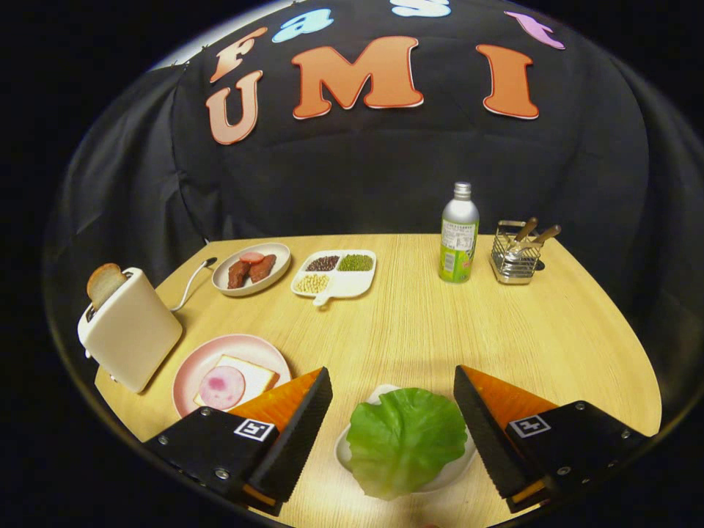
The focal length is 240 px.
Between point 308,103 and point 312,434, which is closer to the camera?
point 312,434

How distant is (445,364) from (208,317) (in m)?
0.46

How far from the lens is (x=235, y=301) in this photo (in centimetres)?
47.1

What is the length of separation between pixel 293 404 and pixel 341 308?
313 mm

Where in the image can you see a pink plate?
(190, 370)

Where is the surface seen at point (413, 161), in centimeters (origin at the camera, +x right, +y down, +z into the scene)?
(15.6, -32.1, 58.4)

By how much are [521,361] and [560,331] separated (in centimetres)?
10.2

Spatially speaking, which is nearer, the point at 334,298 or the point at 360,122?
the point at 334,298

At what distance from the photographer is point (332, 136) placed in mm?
612

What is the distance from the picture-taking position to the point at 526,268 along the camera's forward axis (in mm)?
348

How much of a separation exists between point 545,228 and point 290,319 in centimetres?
73.5

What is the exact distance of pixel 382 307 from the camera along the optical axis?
1.282 ft

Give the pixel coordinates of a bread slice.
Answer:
[105,283]

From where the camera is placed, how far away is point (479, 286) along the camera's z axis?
390 mm

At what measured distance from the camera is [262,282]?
1.577 ft

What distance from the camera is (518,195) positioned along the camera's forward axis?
1.727 ft

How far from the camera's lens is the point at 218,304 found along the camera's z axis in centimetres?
46.9

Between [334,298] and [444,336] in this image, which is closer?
[444,336]

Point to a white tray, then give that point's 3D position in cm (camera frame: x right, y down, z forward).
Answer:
(342, 447), at (-2.2, 21.9, 18.2)

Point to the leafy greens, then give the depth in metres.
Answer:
(405, 438), 0.143 metres

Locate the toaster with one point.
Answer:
(133, 337)

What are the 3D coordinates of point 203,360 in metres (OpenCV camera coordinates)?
(-0.251, 0.170, 0.308)
